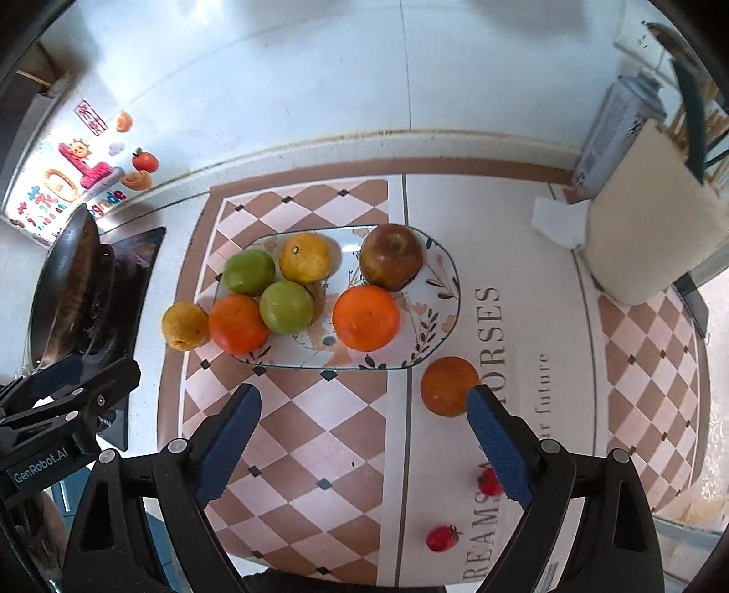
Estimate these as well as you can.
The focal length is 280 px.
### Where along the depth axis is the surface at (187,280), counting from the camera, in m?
0.369 meters.

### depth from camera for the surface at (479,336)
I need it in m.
0.284 meters.

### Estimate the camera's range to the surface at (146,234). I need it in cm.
42.8 centimeters.

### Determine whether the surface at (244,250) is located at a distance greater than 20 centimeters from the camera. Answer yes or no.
Yes.

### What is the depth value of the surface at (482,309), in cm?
29.2 centimeters.

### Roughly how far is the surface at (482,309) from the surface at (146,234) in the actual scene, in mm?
603 millimeters.

